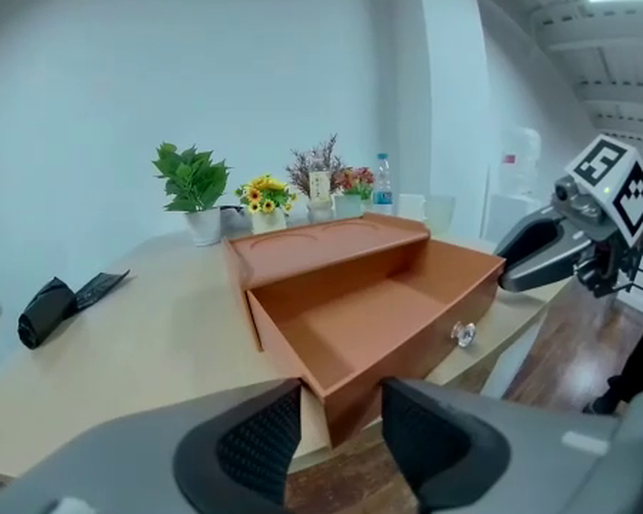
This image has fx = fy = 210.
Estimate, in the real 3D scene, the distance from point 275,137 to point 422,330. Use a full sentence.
Point 422,330 lies at a distance from point 275,137 of about 102.9 cm.
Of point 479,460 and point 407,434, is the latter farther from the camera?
yes
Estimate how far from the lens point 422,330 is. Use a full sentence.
The range from the camera to point 422,330 is 10.7 cm.
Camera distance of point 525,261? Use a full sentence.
The estimated depth of point 525,261 from the camera is 17.5 cm.
